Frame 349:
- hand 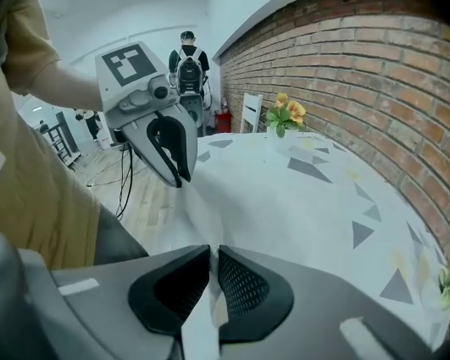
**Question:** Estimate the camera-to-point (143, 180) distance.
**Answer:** Estimated at 139.8 centimetres.

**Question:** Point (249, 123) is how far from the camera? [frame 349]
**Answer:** 111.3 centimetres.

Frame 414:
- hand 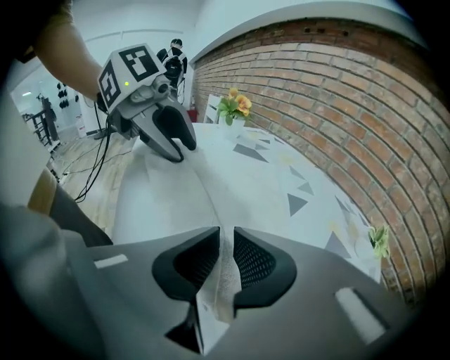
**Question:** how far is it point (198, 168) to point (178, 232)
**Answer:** About 12.1 centimetres apart.

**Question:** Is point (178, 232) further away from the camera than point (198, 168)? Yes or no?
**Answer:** No

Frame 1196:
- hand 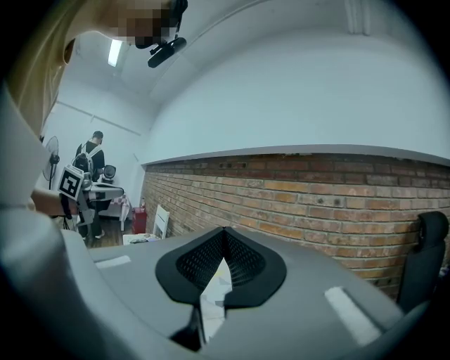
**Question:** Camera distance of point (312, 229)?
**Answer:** Roughly 39.6 centimetres.

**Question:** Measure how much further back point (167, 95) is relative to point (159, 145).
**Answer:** Close to 67.1 centimetres.

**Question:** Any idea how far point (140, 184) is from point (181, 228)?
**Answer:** Roughly 194.9 centimetres in a straight line.

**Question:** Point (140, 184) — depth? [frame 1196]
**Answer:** About 208.2 centimetres from the camera.

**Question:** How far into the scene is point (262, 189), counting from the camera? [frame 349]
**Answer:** Its depth is about 23.5 centimetres.

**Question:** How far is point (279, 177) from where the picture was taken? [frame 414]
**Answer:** It's 24.7 centimetres away.

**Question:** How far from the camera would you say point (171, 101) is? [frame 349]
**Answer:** Point (171, 101) sits about 15.5 centimetres away.

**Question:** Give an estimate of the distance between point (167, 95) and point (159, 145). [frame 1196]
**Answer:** Approximately 178.8 centimetres.

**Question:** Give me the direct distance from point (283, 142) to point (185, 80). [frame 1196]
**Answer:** 244.2 centimetres

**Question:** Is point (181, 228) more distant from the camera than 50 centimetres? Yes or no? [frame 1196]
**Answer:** Yes

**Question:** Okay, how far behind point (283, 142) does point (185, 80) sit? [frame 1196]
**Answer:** Close to 122.1 centimetres.

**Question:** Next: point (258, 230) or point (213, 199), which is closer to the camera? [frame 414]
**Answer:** Point (258, 230) is in front.

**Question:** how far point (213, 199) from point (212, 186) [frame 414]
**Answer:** The distance is about 2.5 centimetres.

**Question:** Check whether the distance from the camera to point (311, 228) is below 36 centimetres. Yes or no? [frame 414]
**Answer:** Yes

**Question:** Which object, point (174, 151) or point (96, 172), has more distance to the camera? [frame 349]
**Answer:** Point (96, 172) is the farther one.

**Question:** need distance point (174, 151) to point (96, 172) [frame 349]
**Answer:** About 244.8 centimetres apart.

